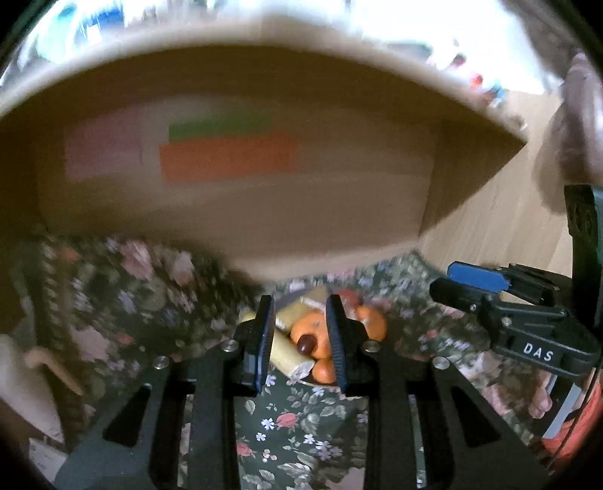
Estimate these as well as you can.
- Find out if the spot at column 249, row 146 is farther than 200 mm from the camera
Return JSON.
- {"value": true}
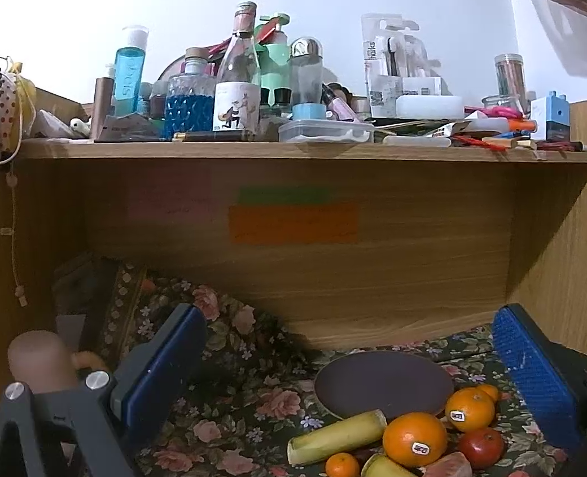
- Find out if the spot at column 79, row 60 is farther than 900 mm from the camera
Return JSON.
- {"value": false}
